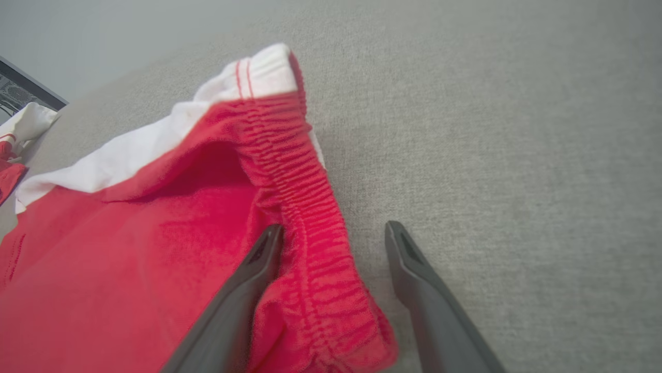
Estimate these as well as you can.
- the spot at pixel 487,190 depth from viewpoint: 9.2 cm
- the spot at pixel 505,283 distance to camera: 7.9 cm
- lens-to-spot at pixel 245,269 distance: 7.9 cm
